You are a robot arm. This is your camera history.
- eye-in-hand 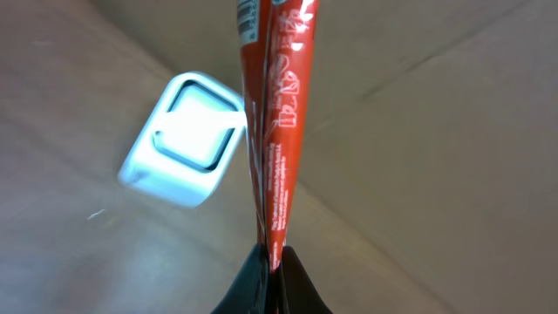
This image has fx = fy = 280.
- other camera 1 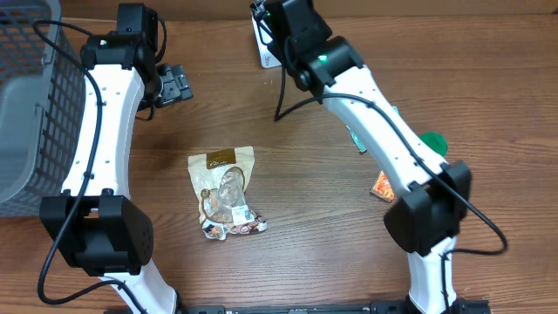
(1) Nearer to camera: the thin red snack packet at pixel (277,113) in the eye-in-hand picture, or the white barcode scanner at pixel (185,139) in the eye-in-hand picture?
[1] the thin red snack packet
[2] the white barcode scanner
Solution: [1]
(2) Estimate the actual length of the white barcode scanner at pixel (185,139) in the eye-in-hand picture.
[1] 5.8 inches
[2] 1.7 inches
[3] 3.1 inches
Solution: [1]
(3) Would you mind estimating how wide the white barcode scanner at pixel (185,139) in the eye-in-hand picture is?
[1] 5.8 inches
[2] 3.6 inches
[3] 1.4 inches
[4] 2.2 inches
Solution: [2]
